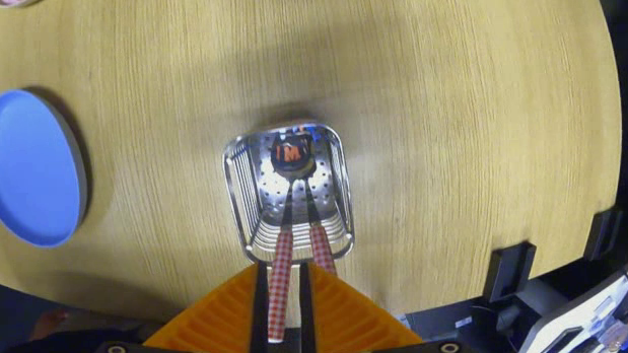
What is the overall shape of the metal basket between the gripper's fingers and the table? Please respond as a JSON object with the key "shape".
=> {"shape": "rectangular with rounded corners"}
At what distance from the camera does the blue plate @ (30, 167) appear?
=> 292 millimeters.
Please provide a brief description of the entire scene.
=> The image shows a downward view of a light wooden surface with a metal basket near the centre, and the basket holds a dark item with an orange-red marking. A gripper with orange parts and long, checker-patterned fingers reaches in from the bottom edge. A blue dish lies on the left, and black brackets are visible at the lower right.
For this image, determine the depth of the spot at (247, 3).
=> 263 millimeters.
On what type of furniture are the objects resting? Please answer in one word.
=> Table
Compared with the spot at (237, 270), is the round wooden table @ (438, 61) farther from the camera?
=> No.
